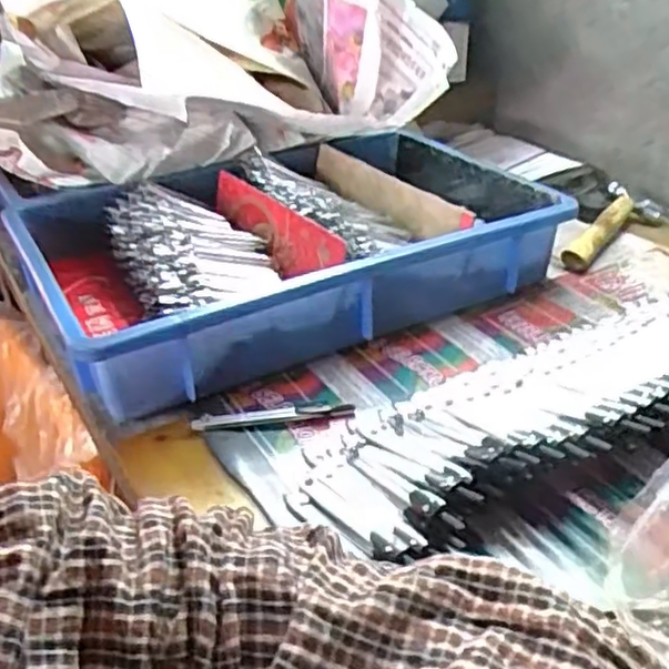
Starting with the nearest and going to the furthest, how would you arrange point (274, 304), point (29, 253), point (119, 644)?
point (119, 644), point (274, 304), point (29, 253)

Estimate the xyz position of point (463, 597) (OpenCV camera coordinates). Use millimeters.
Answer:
(44, 90, 257)

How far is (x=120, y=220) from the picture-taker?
0.695 meters

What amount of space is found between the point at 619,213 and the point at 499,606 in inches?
22.98

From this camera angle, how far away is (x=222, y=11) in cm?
79.9

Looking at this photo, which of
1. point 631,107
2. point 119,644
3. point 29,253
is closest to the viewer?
point 119,644

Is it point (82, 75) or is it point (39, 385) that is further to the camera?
point (39, 385)

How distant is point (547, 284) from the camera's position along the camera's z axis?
26.65 inches

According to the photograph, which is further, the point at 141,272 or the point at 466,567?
the point at 141,272

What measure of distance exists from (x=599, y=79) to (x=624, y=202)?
0.165 metres

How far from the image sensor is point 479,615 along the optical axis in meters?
0.254

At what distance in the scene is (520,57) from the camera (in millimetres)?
915

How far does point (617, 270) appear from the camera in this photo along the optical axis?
69.6cm

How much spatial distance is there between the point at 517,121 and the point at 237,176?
0.422 m

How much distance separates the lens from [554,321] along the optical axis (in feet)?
2.097

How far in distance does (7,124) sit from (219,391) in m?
0.363

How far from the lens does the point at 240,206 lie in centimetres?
71.8

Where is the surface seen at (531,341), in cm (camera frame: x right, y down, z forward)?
(15.9, 0.5, 60.7)

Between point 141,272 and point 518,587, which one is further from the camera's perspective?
point 141,272

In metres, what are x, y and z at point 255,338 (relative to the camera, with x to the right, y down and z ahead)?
(-0.057, 0.003, 0.550)

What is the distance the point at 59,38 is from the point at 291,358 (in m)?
0.392

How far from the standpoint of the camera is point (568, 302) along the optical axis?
66.3cm

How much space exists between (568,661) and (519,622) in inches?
0.81
